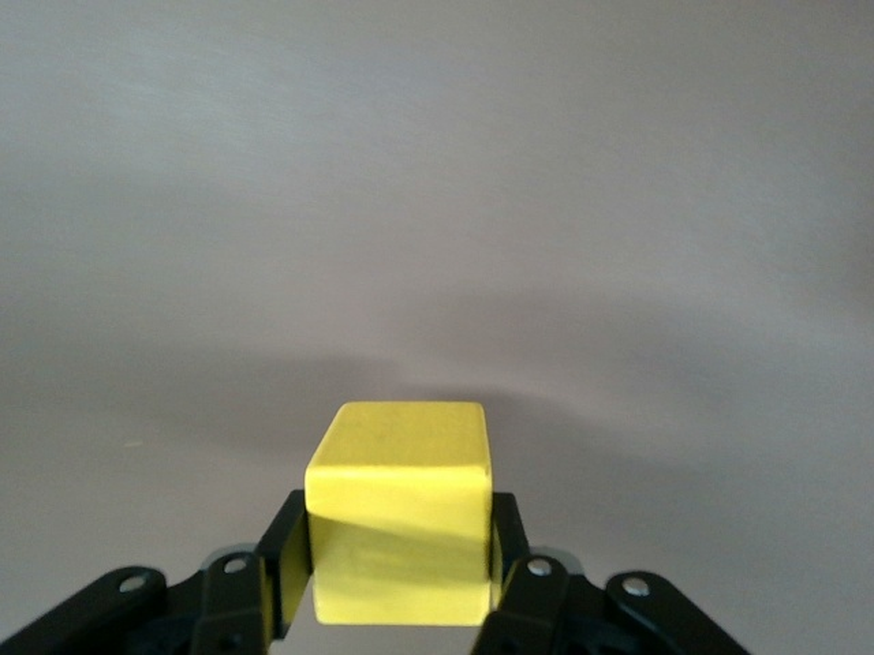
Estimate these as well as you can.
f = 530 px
Operator: Could you tell me how long the small bright cube is in the real world?
Robot: about 0.069 m
Operator: How broad is the small bright cube?
Robot: about 0.048 m
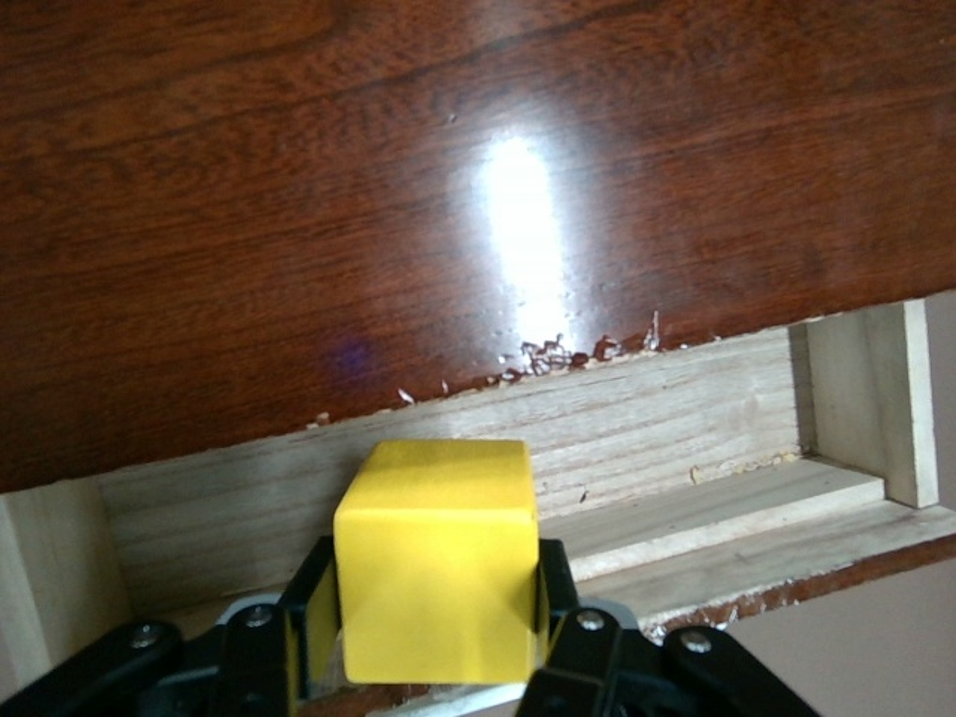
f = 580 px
Operator: How broad is the yellow block?
Robot: about 0.049 m
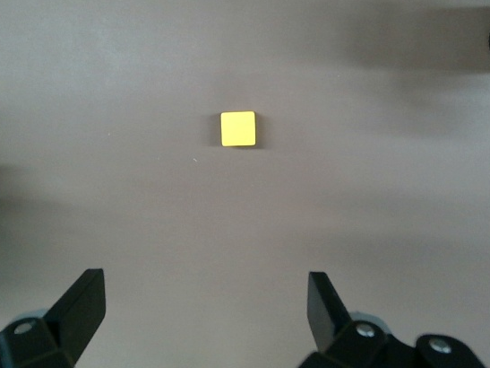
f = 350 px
Operator: How broad is the block?
Robot: about 0.051 m
